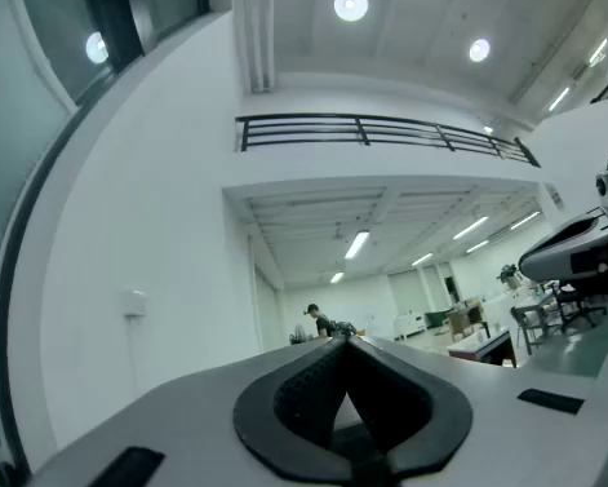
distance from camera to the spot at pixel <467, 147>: 250.1 cm.
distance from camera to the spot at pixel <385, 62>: 261.0 cm.
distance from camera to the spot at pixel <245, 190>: 190.8 cm.
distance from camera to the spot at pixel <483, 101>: 285.7 cm.
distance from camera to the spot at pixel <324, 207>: 283.1 cm.
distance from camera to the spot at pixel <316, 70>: 281.9 cm.
